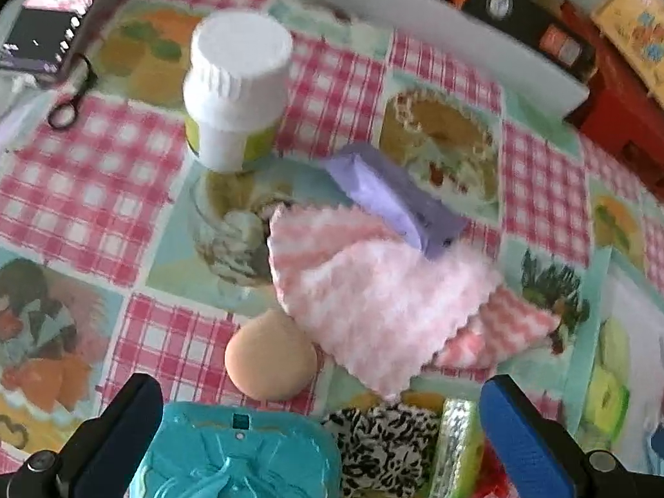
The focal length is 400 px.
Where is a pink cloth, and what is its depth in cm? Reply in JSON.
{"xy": [384, 301], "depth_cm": 24.1}
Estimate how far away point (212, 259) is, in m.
0.236
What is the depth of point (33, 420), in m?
0.176
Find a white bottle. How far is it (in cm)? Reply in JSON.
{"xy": [236, 89], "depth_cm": 16.9}
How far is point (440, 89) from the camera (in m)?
0.323
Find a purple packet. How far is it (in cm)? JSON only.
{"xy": [394, 198], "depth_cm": 22.9}
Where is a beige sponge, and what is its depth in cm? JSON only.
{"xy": [270, 353], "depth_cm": 21.0}
